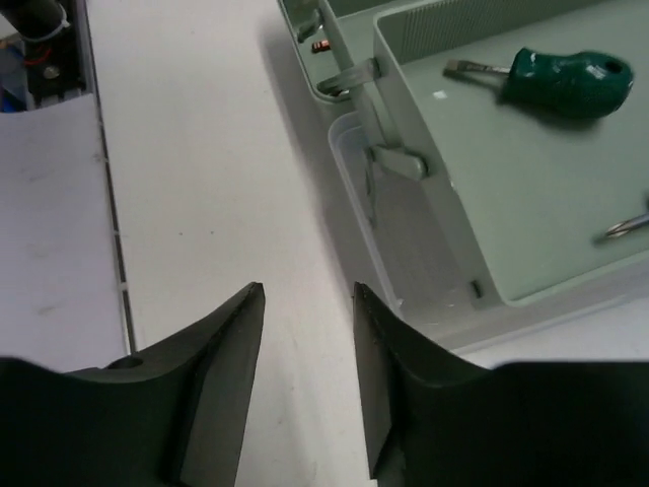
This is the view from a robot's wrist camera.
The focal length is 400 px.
Give me the direct distance from the surface at [375, 22] to the surface at [269, 437].
a: 75 mm
b: 346 mm
c: 124 mm
d: 207 mm
b
Which is closer to where the photo was taken from, the surface at [269, 437] or the surface at [113, 92]?
a: the surface at [113, 92]
b: the surface at [269, 437]
b
Could you work out the distance between the surface at [298, 308] and the surface at [113, 92]?
a: 169 mm
b: 366 mm
c: 795 mm
b
